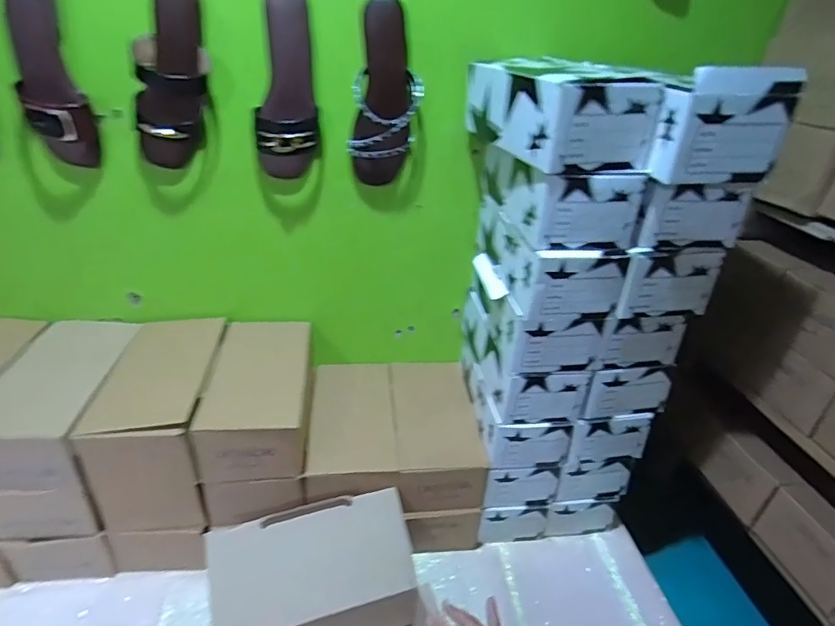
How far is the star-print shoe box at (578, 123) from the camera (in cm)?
62.5
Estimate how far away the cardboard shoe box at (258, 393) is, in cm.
77.7
